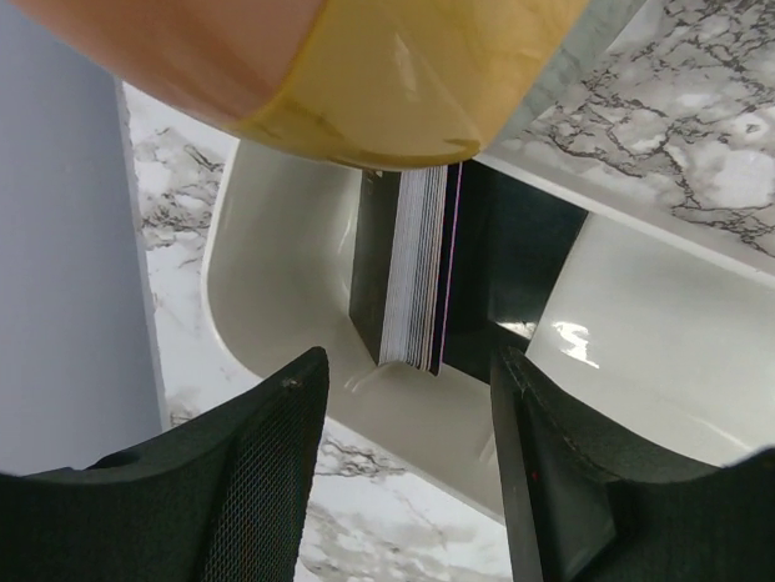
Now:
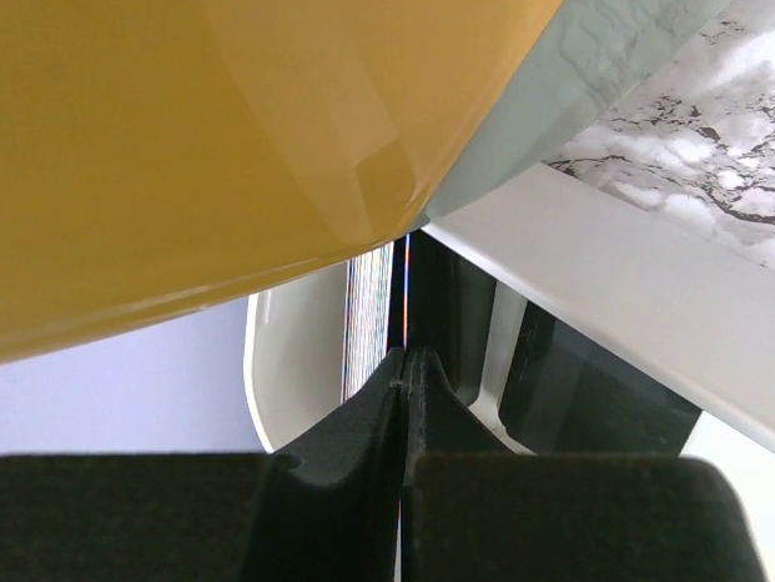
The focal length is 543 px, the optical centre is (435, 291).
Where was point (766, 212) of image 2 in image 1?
[589, 150]
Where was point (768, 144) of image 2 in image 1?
[587, 104]
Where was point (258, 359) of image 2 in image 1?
[217, 260]
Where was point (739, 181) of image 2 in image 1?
[571, 130]
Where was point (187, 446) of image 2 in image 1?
[65, 429]
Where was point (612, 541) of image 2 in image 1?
on the gripper
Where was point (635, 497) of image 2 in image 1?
on the gripper
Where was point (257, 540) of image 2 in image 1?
on the gripper
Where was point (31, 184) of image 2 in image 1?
out of view
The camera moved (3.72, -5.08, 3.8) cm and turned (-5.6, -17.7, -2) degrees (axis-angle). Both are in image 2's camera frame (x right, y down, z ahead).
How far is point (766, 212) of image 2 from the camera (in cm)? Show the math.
Match in image 1: (589, 150)
Lens distortion: small
Without the rotation = (589, 150) rotated by (5.6, 17.7, 2) degrees = (812, 73)
Shift in y = 73 − 212 = -139 px
Pixels from centre = 73 − 291 = -218 px
Depth = (focal length × move down − pixels from centre × move ahead) / shift = (543 × (-5.08) − (-218) × 3.8) / (-139) = (-2758.44 − (-828.4)) / (-139) = -1930.04 / (-139) = 13.9 cm
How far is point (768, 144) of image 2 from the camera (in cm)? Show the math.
Match in image 1: (587, 104)
Lens distortion: small
Without the rotation = (587, 104) rotated by (5.6, 17.7, 2) degrees = (814, 16)
Shift in y = 16 − 144 = -128 px
Pixels from centre = 16 − 291 = -275 px
Depth = (focal length × move down − pixels from centre × move ahead) / shift = (543 × (-5.08) − (-275) × 3.8) / (-128) = (-2758.44 − (-1045)) / (-128) = -1713.44 / (-128) = 13.4 cm
